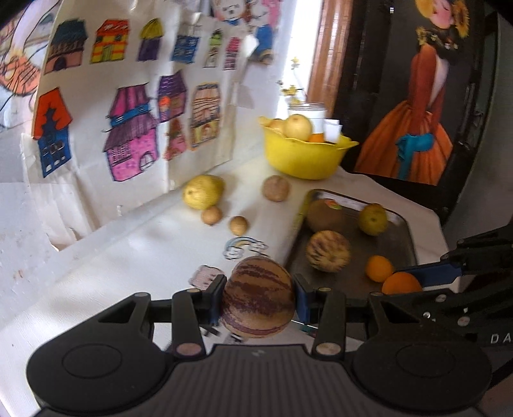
Is the measured width of the yellow fruit at (x=202, y=193) below 1.2 inches?
No.
is the striped fruit at (x=257, y=306) too wide for a gripper opening of 3 inches?
No.
Is the striped fruit at (x=257, y=306) on the right-hand or left-hand side of the small orange at (x=401, y=283) in this picture?
Left.
With the small orange at (x=401, y=283) as the goal, is the required motion of the yellow fruit at (x=202, y=193) to the left or to the right in the image?
Right.
From what you can see on screen, is the striped fruit at (x=257, y=306) up or down from the yellow fruit at (x=202, y=193)?
Down.
When the small orange at (x=401, y=283) is moved over to the yellow fruit at (x=202, y=193), does it end up farther from the camera or closer to it?
Farther.
To end up at the yellow fruit at (x=202, y=193), does the striped fruit at (x=257, y=306) have to move farther from the camera or closer to it?
Farther.
In the frame, which way do you look from the yellow fruit at (x=202, y=193) to find the small orange at (x=401, y=283): down or up?
Down.
